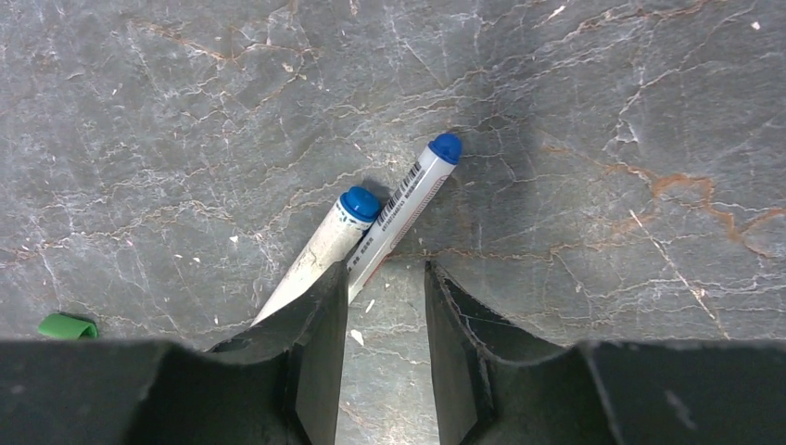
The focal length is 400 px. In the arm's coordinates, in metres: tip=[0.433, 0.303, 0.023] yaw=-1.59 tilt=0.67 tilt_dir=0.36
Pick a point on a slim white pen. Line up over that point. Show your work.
Slim white pen: pixel (437, 161)
Going straight down, the gripper lands at: (394, 259)
Gap right in the picture: about 0.019 m
Gap up in the picture: about 0.040 m
Picture right, in the arm's axes = (cos(yaw), sin(yaw)) = (cos(-1.59), sin(-1.59)) = (-0.019, -1.000)
Picture up, in the arm's axes = (-sin(yaw), cos(yaw)) = (1.000, -0.019)
Move = gap right * picture right + gap up * picture up = 0.019 * (-0.019, -1.000) + 0.040 * (1.000, -0.019) = (0.040, -0.020) m
Target = tip + move = (0.433, 0.303) + (0.040, -0.020) = (0.473, 0.283) m
Distance to move = sqrt(0.040^2 + (-0.020)^2) = 0.045 m
Lined up to begin with (within 0.02 m)? 0.045 >= 0.02, so no
